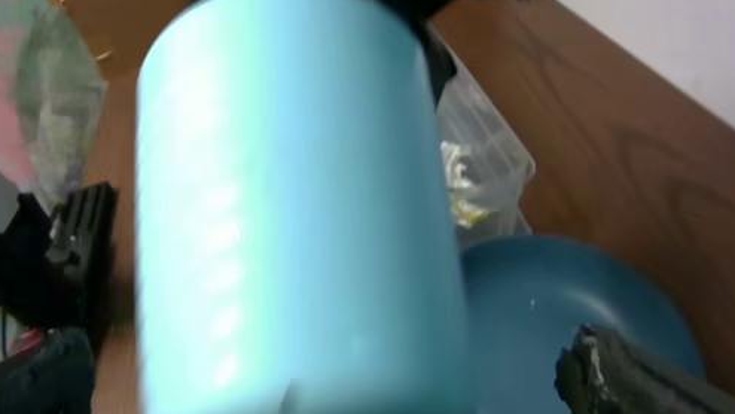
Question: How far off is the point at (725, 91) from the point at (442, 112)?
A) 30.0 centimetres
B) 62.3 centimetres
Answer: A

Question: The point at (319, 73) — depth?
A) 16.7 centimetres
B) 32.2 centimetres
C) 8.7 centimetres
Answer: C

Question: Would you say the point at (131, 356) or the point at (130, 69) is farther from the camera?
A) the point at (131, 356)
B) the point at (130, 69)
Answer: B

